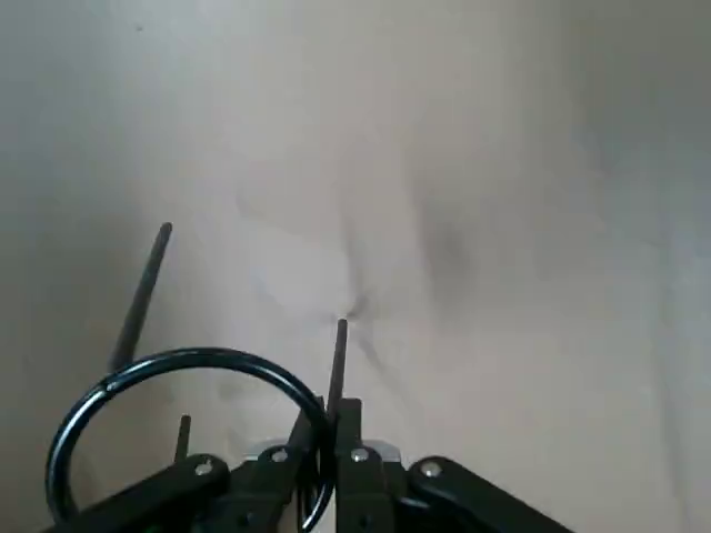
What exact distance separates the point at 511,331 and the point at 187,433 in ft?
0.707

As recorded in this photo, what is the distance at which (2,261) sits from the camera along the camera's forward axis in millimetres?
290

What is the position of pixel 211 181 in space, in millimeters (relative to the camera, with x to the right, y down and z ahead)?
(-92, -55, 271)

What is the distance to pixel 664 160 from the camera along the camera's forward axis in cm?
24.0

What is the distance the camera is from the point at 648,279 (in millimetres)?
244

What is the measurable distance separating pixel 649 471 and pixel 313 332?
0.212 meters

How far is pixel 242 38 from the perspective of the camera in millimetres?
265

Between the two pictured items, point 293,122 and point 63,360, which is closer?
point 293,122

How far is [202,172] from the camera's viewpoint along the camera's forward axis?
27.1 centimetres

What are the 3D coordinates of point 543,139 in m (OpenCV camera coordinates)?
(0.108, -0.075, 0.247)

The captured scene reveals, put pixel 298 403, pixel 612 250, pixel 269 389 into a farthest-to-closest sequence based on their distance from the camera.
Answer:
1. pixel 269 389
2. pixel 612 250
3. pixel 298 403

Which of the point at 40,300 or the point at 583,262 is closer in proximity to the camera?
the point at 583,262

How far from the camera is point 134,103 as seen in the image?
0.901ft

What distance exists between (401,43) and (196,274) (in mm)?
190

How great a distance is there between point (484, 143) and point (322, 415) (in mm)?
188

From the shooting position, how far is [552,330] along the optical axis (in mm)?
251

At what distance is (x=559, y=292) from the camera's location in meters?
0.249
